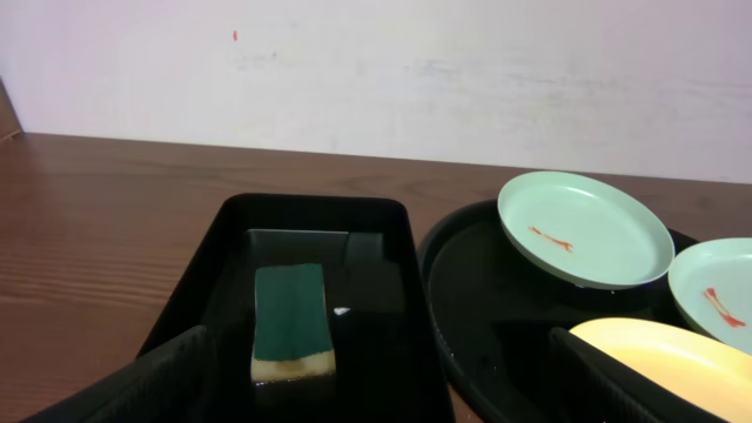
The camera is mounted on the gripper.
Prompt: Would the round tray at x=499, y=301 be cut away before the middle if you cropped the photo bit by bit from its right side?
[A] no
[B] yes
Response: B

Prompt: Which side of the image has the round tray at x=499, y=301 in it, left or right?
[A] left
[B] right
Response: B

